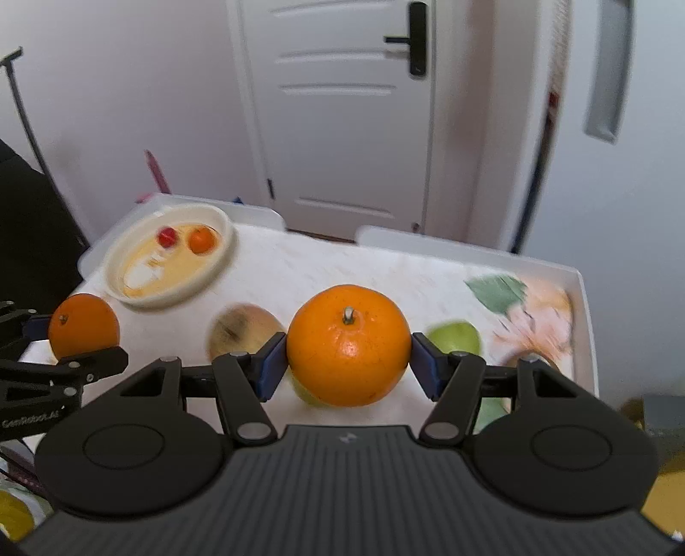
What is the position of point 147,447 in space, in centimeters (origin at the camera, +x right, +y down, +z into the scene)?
(-3.8, 3.5, 4.4)

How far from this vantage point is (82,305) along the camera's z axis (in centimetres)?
15.0

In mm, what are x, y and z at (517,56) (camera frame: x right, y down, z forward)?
(242, -292, 330)

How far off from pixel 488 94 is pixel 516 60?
2.166 ft

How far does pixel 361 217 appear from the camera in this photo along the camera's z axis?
1.468m

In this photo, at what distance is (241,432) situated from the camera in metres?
0.056

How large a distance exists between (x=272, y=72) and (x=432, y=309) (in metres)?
1.211

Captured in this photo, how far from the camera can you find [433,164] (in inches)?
45.83

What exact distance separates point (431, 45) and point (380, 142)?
442 millimetres

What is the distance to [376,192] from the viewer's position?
134.4 centimetres

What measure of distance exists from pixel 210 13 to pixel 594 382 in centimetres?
147.1

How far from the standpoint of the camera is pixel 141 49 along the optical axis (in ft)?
2.225

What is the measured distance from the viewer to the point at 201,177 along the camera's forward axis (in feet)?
3.772

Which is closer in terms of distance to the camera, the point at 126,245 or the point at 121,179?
the point at 126,245

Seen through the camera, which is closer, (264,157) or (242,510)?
(242,510)

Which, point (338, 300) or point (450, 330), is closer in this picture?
point (338, 300)

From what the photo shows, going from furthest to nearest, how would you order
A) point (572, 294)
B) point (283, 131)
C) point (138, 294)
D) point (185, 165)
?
point (283, 131) → point (185, 165) → point (138, 294) → point (572, 294)

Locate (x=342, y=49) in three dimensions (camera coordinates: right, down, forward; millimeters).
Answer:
(-12, -778, 970)

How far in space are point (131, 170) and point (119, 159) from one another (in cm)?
6.5

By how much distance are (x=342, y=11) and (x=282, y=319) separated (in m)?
1.092

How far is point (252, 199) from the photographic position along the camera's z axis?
1508 millimetres

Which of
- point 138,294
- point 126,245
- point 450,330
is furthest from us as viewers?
point 126,245

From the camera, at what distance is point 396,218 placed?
4.589 feet
